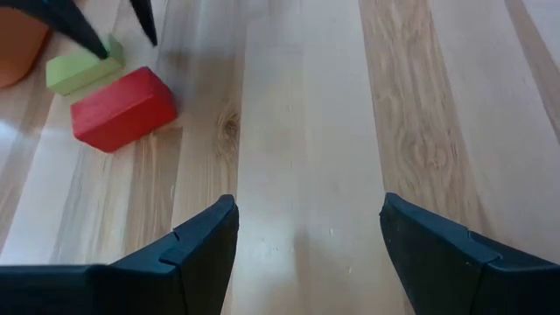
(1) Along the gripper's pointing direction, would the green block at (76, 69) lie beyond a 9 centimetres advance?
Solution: yes
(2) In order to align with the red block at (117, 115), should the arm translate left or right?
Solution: It's left for the red block at (117, 115).
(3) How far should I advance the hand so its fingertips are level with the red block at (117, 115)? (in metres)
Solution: 0.088 metres.
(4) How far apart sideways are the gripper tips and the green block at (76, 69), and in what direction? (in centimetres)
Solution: I'd say 18.1 centimetres to the left.
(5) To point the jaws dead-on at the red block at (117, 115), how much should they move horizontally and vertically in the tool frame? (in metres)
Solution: It's 0.119 metres to the left and 0.020 metres up in the gripper's frame.
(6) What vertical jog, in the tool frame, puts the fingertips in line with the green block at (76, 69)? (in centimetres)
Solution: Move 4.7 centimetres up.
